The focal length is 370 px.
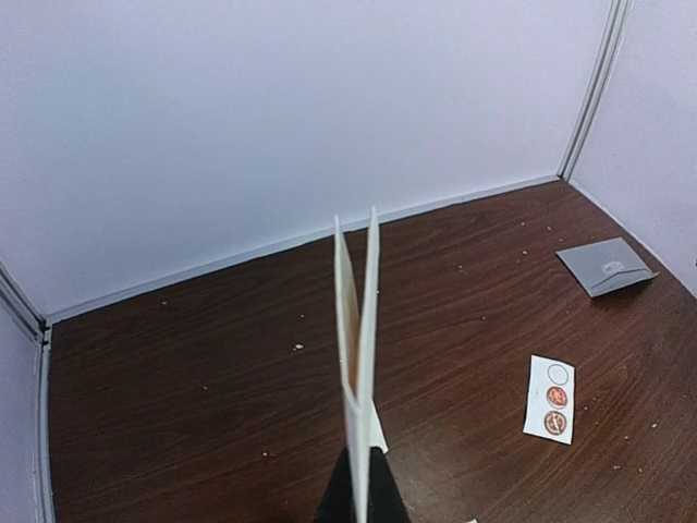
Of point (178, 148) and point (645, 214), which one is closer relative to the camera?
point (178, 148)

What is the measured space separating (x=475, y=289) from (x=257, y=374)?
32.9 cm

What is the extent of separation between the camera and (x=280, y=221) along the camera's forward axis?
0.564 m

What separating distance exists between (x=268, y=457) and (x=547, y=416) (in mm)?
327

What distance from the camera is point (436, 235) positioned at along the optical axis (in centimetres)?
61.0

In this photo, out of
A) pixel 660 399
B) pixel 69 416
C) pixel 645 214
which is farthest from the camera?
pixel 645 214

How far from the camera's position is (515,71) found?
560 millimetres

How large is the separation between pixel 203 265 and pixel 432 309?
352 mm

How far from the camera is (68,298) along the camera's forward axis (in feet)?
1.485

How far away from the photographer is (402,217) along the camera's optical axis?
641 millimetres

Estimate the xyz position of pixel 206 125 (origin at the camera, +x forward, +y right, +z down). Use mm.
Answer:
(411, -191, -185)

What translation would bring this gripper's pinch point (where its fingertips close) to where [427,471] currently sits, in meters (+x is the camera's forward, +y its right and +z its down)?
(0.251, 0.071, 0.155)

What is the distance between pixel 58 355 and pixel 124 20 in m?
0.448

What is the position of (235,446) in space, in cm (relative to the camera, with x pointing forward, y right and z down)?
(35.1, -13.2, 18.6)

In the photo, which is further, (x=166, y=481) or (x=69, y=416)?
(x=69, y=416)

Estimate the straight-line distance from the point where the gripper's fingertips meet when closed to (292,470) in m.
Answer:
0.297

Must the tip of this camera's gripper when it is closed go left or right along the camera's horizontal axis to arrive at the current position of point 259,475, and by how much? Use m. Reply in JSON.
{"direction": "left", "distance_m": 0.103}

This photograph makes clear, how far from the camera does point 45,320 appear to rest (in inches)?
17.52

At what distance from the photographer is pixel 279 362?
43.0 cm

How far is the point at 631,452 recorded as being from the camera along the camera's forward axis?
343 mm

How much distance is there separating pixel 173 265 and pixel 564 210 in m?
0.762

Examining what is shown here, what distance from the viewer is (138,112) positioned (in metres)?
0.356

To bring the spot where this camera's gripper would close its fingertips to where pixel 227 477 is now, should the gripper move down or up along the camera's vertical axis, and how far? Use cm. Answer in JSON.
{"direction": "down", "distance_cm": 15.9}

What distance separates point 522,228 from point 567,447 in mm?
411

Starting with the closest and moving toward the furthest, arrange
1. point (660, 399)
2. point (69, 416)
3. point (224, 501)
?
point (224, 501)
point (69, 416)
point (660, 399)

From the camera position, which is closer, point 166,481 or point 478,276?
point 166,481

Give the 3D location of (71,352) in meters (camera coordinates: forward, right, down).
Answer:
(0.405, -0.408, 0.113)
